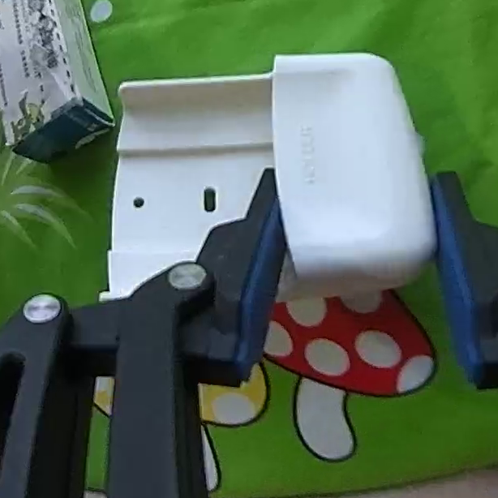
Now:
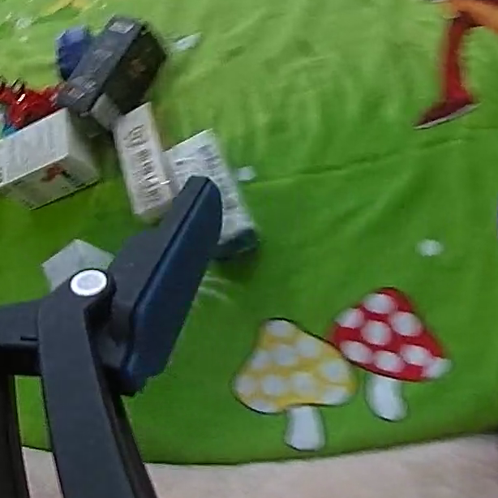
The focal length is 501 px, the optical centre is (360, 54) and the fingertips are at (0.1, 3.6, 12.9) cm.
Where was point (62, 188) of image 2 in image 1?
out of view
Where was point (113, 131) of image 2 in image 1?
out of view
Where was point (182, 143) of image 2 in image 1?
out of view
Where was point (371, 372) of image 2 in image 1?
[295, 374]
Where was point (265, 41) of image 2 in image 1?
out of view
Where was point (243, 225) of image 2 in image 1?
[69, 99]
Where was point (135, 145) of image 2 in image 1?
out of view
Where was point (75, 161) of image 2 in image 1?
out of view
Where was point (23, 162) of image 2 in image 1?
out of view
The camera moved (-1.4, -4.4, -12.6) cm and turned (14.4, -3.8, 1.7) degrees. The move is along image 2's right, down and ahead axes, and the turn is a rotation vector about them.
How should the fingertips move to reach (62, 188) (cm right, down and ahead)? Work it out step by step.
In image 1: out of view, so can't triangulate
Depth by eye ≈ 29.1 cm
Right of the camera ≈ -20.5 cm
Down from the camera ≈ 9.2 cm
Offset = (right, down, depth) - fingertips = (-20.5, 9.2, 29.1) - (0.1, 3.6, 12.9) = (-20.6, 5.6, 16.2) cm
Between the fingers? no
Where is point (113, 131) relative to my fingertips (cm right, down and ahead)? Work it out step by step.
In image 1: out of view, so can't triangulate
Depth by eye ≈ 31.6 cm
Right of the camera ≈ -17.2 cm
Down from the camera ≈ 5.4 cm
Offset = (right, down, depth) - fingertips = (-17.2, 5.4, 31.6) - (0.1, 3.6, 12.9) = (-17.3, 1.8, 18.7) cm
Between the fingers? no
